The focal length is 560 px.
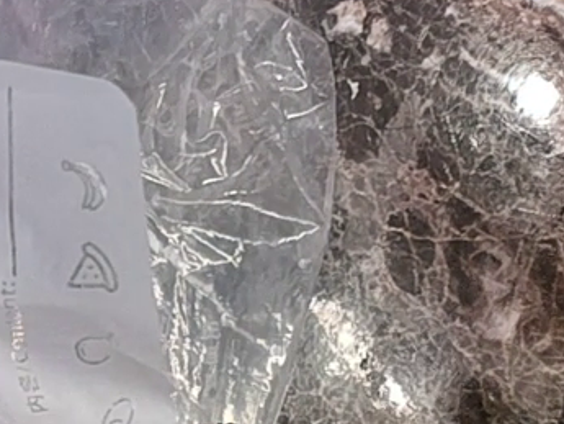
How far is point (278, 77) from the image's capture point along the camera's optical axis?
0.558 ft

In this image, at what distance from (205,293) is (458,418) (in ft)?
0.290

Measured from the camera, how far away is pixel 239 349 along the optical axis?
0.541ft

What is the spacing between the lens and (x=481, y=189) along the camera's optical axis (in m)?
0.119

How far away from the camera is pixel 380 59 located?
0.145 meters

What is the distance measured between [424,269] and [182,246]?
8.2 cm

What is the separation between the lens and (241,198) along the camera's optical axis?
0.171 metres

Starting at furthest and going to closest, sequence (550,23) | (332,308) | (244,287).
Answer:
(244,287), (332,308), (550,23)

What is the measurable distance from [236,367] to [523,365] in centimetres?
8.7

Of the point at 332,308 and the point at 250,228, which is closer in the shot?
the point at 332,308

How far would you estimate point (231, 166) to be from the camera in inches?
6.91

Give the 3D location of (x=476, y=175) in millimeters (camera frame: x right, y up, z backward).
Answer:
(44, 7, -121)

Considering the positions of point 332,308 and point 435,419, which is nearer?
point 435,419

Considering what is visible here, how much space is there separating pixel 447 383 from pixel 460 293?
20 mm

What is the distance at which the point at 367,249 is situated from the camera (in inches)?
5.52

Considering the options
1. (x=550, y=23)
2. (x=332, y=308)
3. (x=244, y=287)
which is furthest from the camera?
(x=244, y=287)

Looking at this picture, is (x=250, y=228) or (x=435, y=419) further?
(x=250, y=228)

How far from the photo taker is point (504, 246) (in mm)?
114

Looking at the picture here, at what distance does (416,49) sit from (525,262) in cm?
6.0

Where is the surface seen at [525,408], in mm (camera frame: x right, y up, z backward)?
(50, -40, -104)

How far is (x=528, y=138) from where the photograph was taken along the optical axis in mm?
112

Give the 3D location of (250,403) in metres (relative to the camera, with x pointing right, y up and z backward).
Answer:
(-0.008, -0.057, -0.159)
